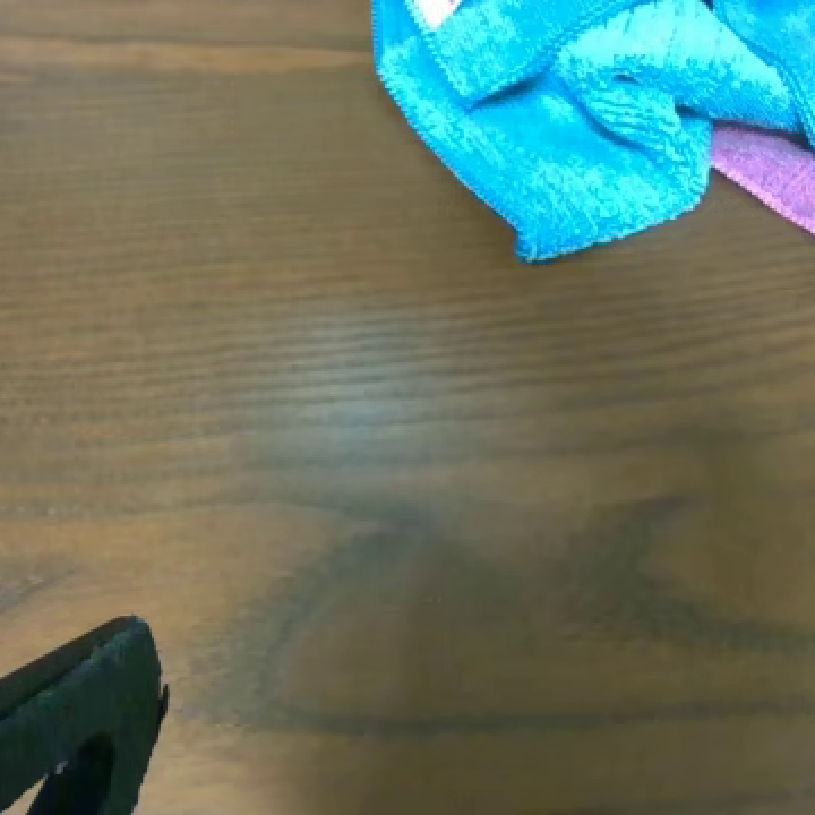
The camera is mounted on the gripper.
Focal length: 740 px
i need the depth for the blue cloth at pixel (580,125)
Around 25.7 cm.
